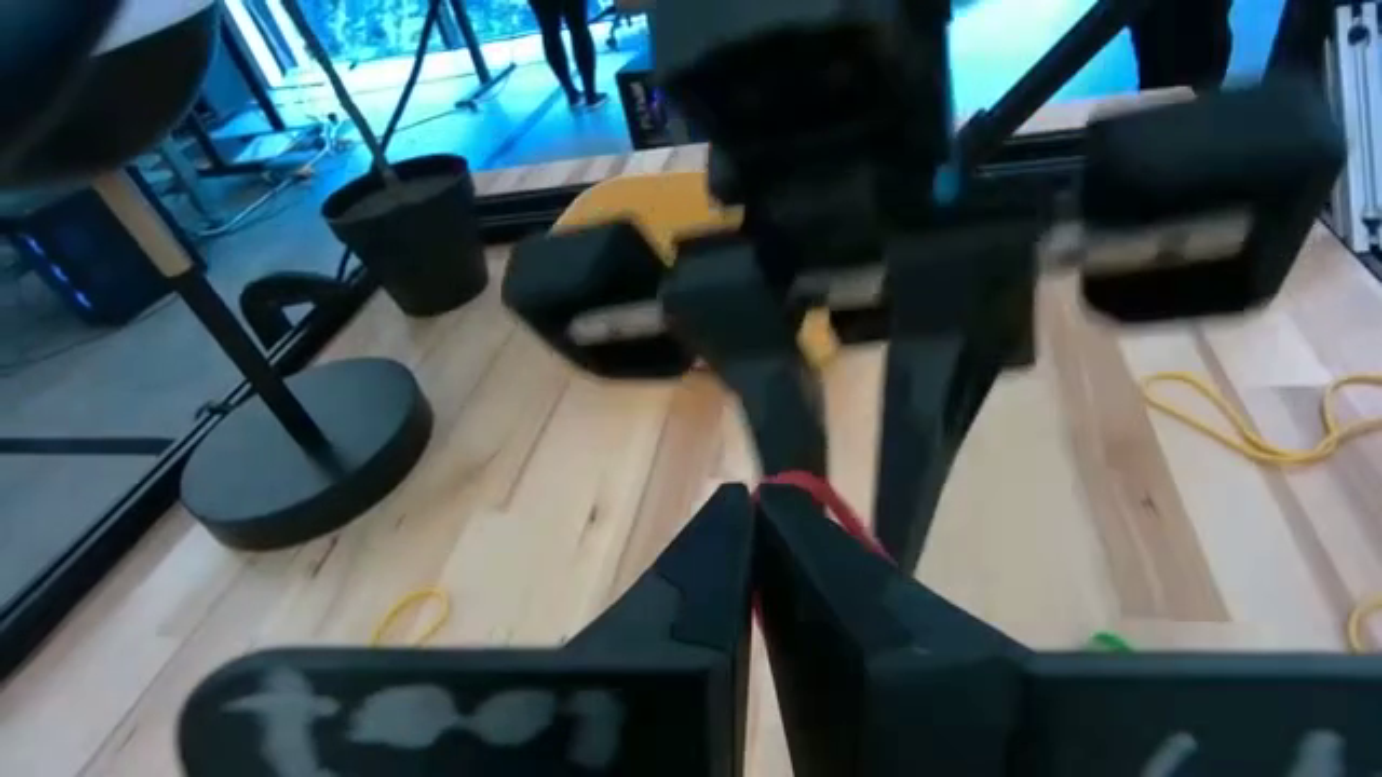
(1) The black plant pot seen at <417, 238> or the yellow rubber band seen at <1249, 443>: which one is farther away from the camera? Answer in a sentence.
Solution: In terms of distance to the camera, between the black plant pot seen at <417, 238> and the yellow rubber band seen at <1249, 443> the larger belongs to the black plant pot.
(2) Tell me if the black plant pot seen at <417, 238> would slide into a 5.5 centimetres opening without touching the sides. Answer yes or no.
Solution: No.
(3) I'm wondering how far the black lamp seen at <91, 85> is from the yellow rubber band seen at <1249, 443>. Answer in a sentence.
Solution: The estimated distance from the black lamp seen at <91, 85> to the yellow rubber band seen at <1249, 443> is 52.4 centimetres.
